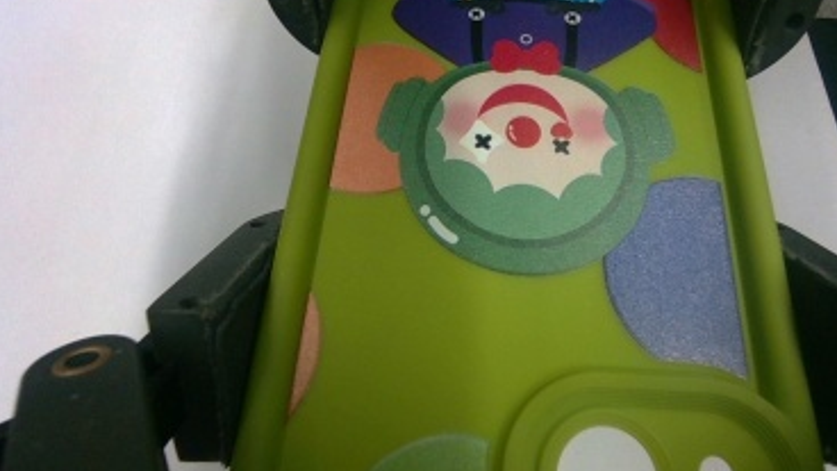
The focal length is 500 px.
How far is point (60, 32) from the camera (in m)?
0.23
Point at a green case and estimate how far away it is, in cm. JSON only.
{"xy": [528, 315], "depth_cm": 6.3}
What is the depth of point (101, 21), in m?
0.23
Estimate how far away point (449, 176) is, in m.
0.07
